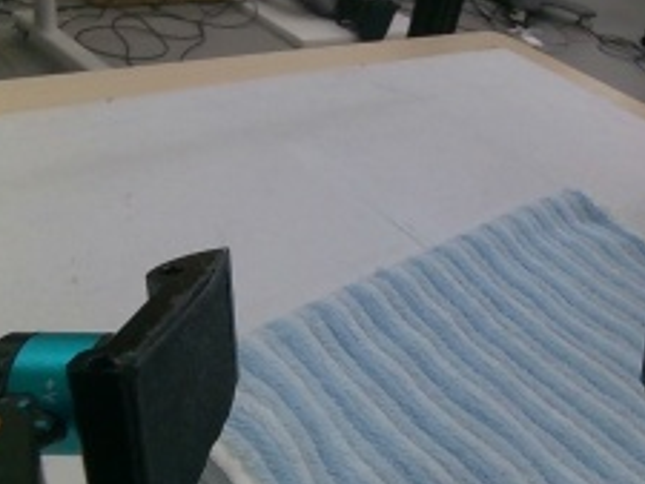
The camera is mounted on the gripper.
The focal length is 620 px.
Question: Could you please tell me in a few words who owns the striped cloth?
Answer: Can't tell from the photo.

Question: Determine whether the point at x=551, y=73 is positioned at a distance of less than 120 centimeters from the camera.
Answer: Yes

Question: How far from the camera would you say the towel located at x=491, y=419 is? Answer in a sentence.
Answer: That's 22.6 centimeters.

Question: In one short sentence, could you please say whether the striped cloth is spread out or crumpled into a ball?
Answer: The striped cloth is spread out on the table.

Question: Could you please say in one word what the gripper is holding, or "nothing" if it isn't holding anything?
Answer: Nothing

Question: what depth is the point at x=153, y=376 at
Answer in a sentence.
Answer: The point at x=153, y=376 sits about 7.2 centimeters away.

